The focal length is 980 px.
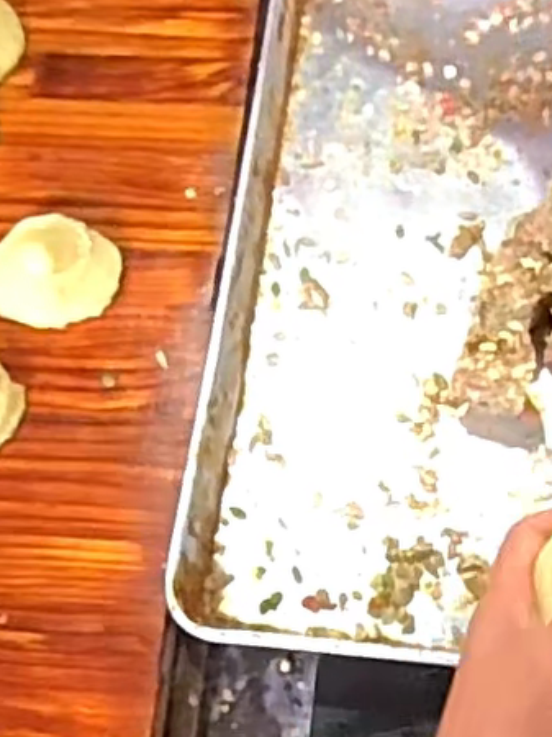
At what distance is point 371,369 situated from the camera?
2.305 ft

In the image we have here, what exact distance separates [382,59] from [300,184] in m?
0.127

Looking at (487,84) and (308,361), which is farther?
(487,84)

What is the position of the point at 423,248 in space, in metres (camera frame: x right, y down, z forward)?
(0.111, -0.087, 0.743)

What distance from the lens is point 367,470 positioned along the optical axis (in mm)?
667

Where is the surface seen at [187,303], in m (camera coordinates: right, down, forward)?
(-0.060, -0.042, 0.716)

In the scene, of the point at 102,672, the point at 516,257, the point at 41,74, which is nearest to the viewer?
the point at 102,672

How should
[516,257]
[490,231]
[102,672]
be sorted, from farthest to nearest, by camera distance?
[490,231]
[516,257]
[102,672]

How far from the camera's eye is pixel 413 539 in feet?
2.088

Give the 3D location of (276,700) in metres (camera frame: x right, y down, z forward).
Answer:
(-0.002, 0.218, 0.623)

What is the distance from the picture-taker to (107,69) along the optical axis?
2.660 feet

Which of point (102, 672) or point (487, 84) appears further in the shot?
point (487, 84)

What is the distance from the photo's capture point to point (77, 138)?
2.600ft

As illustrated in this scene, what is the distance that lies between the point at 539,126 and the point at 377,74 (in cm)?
13.4

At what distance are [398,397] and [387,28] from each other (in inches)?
12.40

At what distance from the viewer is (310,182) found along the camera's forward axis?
2.544 ft

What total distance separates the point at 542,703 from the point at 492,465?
37.4cm

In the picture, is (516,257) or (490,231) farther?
(490,231)

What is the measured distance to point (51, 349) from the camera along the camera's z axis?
27.92 inches

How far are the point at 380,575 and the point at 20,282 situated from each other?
1.037 feet

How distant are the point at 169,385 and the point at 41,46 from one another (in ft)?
0.998

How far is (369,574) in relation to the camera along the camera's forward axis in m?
0.629

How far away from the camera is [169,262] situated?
28.85 inches
